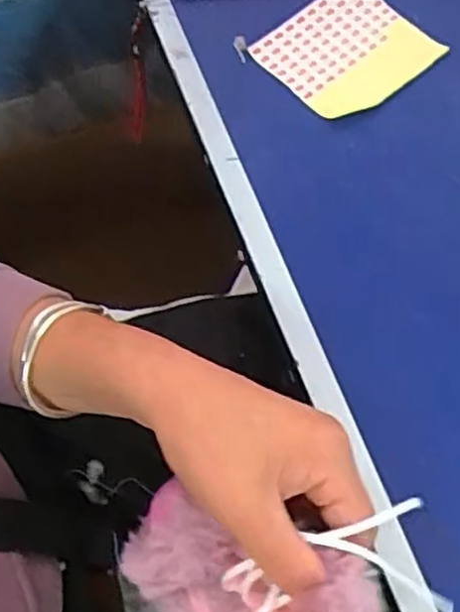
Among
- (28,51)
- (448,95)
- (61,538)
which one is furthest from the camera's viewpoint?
(28,51)

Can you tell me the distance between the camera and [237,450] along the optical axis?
0.315 metres

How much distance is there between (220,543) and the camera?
353 millimetres

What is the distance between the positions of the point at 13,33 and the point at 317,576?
0.533 m

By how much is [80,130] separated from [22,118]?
2.48 inches

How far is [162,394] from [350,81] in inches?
11.87

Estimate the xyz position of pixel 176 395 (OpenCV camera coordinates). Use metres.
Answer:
(-0.026, 0.042, 0.326)

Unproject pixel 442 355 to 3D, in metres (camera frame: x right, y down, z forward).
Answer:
(0.139, 0.032, 0.469)

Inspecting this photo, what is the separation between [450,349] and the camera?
46.9 cm

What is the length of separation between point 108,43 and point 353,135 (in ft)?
0.954

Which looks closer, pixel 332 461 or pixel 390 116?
pixel 332 461

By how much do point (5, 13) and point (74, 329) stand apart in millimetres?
370

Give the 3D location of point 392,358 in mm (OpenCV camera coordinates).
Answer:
(108, 34, 475)

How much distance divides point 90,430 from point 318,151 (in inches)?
10.40

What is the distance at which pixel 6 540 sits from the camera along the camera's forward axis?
16.75 inches

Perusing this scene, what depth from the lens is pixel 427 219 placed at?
0.491 meters

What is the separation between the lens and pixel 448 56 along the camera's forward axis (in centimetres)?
52.4

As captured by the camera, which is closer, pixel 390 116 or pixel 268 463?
pixel 268 463

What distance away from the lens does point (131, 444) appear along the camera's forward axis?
0.505 metres

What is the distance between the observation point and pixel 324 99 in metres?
0.500

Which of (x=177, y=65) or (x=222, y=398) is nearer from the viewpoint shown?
(x=222, y=398)

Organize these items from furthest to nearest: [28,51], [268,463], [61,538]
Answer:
[28,51]
[61,538]
[268,463]

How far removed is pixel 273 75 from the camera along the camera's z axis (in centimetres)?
50.9
